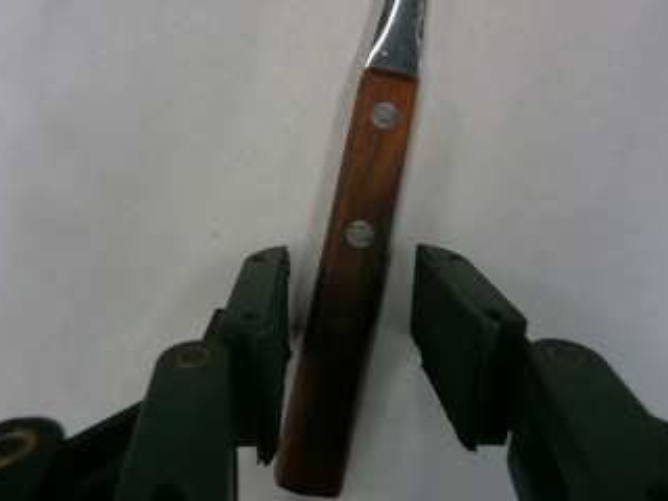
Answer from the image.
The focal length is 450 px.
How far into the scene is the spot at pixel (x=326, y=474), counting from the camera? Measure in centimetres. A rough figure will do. Its depth is about 10 centimetres.
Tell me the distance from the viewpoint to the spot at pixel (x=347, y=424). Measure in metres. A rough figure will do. Roughly 0.10 metres.
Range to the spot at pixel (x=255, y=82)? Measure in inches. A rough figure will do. It's 4 inches away.
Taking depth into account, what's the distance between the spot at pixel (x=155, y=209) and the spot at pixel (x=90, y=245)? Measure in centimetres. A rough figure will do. 2 centimetres
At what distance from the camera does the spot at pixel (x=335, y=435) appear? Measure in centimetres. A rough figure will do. The camera is 10 centimetres from the spot at pixel (x=335, y=435).
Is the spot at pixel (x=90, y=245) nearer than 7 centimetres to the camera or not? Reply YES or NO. NO.
